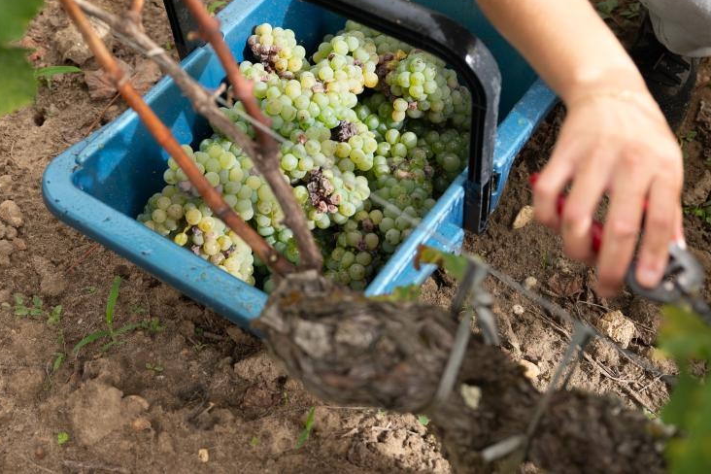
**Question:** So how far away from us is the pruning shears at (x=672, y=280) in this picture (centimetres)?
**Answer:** 84.0 centimetres

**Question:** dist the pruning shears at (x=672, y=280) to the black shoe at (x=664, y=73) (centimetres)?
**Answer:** 43.4 centimetres

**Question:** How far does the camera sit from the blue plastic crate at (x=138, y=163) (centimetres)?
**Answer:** 112.0 centimetres

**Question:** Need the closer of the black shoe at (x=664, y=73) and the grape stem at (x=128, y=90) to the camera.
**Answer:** the grape stem

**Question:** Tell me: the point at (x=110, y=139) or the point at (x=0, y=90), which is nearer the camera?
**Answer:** the point at (x=0, y=90)

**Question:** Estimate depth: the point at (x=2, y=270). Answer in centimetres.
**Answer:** 116.9 centimetres

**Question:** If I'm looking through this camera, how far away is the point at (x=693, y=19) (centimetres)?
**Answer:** 111.8 centimetres

